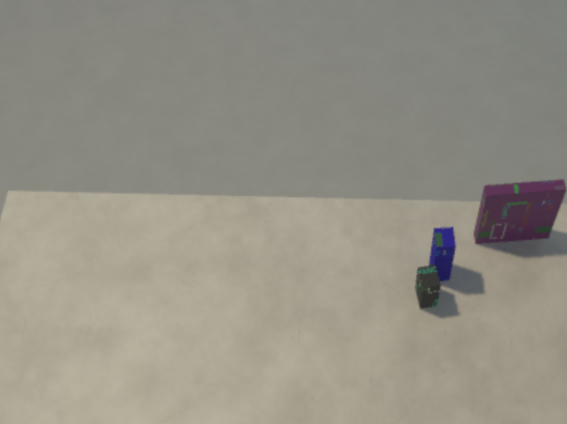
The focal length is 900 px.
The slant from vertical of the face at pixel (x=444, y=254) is 1 degree.
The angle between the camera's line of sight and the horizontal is 59 degrees.
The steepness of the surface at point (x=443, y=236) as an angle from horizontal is 1 degree.
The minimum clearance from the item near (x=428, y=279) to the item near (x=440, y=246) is 0.5 centimeters.
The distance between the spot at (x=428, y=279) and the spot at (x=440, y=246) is 4.7 centimeters.
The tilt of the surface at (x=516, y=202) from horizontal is 90 degrees.
